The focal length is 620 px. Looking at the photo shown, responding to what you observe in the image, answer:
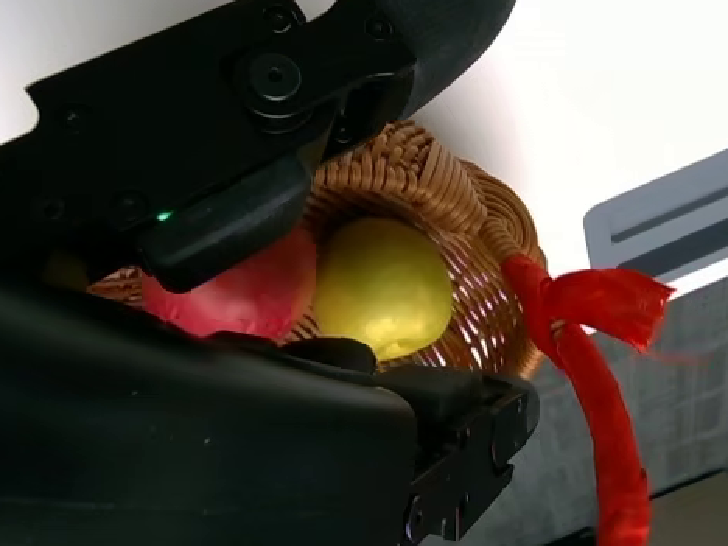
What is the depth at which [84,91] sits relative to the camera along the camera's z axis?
0.076 m

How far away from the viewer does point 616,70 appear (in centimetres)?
27.4

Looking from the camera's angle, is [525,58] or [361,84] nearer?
[361,84]

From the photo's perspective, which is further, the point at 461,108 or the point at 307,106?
the point at 461,108

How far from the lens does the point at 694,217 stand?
1.173 ft

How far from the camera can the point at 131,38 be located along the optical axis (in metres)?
0.222

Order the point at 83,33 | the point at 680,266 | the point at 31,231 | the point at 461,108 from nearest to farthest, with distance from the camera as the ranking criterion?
the point at 31,231
the point at 83,33
the point at 461,108
the point at 680,266

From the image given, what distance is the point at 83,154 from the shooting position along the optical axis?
0.243 feet

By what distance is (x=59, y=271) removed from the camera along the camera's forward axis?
0.074m

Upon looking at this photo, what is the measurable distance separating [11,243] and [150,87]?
25 mm

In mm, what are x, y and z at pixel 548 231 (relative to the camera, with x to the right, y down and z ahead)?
(104, -24, 338)

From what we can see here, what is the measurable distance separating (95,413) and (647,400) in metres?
1.820

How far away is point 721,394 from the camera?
5.680 ft

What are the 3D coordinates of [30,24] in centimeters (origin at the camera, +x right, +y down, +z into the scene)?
(-11.2, -8.4, 21.2)

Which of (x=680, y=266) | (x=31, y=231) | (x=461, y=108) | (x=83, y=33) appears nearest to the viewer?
(x=31, y=231)

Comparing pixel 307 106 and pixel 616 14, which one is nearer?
pixel 307 106

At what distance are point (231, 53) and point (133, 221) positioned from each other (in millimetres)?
27

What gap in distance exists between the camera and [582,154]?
12.02 inches

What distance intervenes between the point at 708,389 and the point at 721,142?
1.639 metres

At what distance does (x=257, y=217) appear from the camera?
82mm

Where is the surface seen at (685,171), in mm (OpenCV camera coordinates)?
(182, -57, 331)

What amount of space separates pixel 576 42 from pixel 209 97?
22.6 cm
